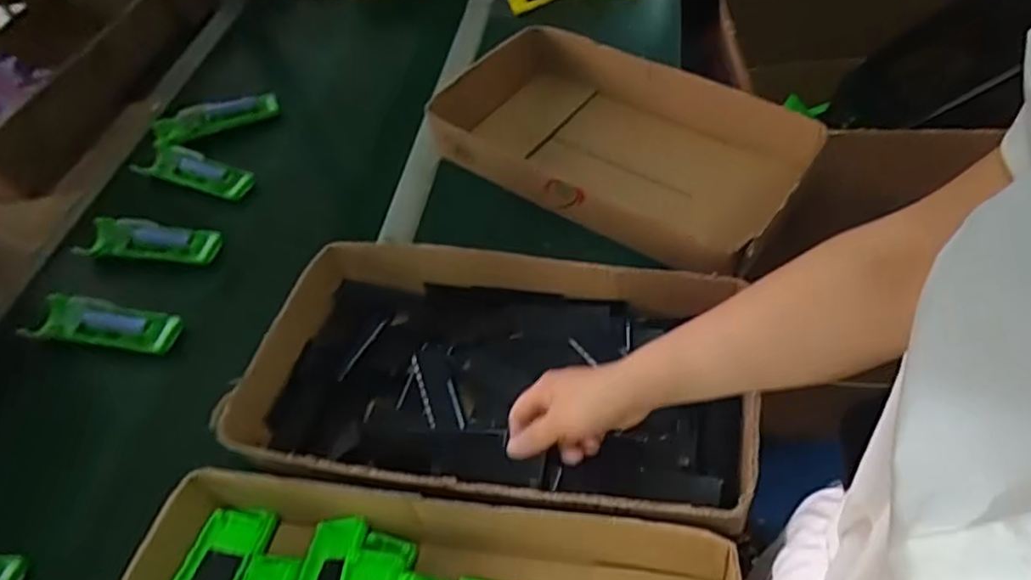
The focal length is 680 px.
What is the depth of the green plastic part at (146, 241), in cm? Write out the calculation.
Edge pixels: (71, 248), (214, 259)
Real span ≈ 17.3 cm
Span in the image = √((214 - 71)² + (259 - 248)²) = 143 px
Depth = focal length · real span / span in the image = 680 · 17.3 / 143 = 82.3 cm
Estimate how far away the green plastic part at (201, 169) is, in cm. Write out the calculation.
Edge pixels: (131, 164), (242, 199)
Real span ≈ 15.6 cm
Span in the image = √((242 - 131)² + (199 - 164)²) = 116 px
Depth = focal length · real span / span in the image = 680 · 15.6 / 116 = 91.4 cm
